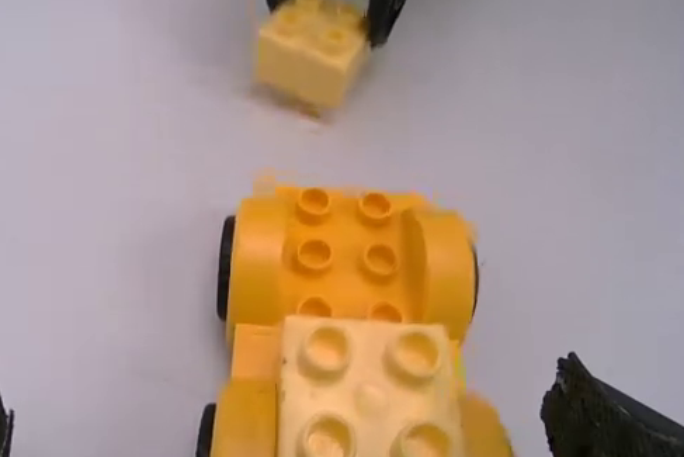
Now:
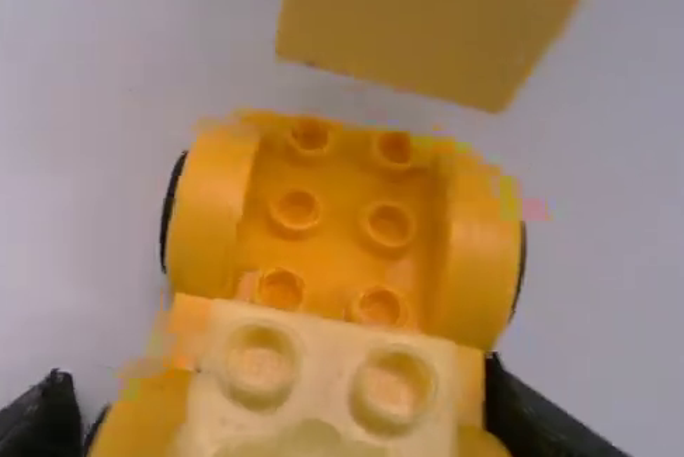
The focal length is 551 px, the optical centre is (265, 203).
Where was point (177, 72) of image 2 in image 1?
[193, 146]
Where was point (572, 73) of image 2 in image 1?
[496, 153]
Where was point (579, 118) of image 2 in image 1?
[501, 187]
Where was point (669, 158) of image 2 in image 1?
[567, 217]
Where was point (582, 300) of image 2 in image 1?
[500, 321]
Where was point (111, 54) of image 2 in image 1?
[140, 130]
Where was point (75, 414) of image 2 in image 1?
on the gripper
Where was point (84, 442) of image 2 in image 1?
on the gripper
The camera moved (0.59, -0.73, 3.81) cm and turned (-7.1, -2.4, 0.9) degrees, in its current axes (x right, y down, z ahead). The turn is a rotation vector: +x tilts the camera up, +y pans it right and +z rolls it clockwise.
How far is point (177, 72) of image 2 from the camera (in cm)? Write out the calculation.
In image 1: (193, 146)
Lens distortion: small
Corrected for the turn = (193, 146) rotated by (7.1, 2.4, -0.9) degrees = (214, 77)
Shift in x = 214 - 177 = 37 px
Pixels from centre = 214 - 265 = -51 px
Depth = (focal length × move right - pixels from centre × move ahead) / shift = (551 × 0.59 - (-51) × 3.81) / 37 = (325.09 - (-194.31)) / 37 = 519.4 / 37 = 14.0 cm
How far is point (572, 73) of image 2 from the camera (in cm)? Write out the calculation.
In image 1: (496, 153)
Lens distortion: small
Corrected for the turn = (496, 153) rotated by (7.1, 2.4, -0.9) degrees = (527, 77)
Shift in x = 527 - 572 = -45 px
Pixels from centre = 527 - 265 = 262 px
Depth = (focal length × move right - pixels from centre × move ahead) / shift = (551 × 0.59 - 262 × 3.81) / (-45) = (325.09 - 998.22) / (-45) = -673.13 / (-45) = 15.0 cm
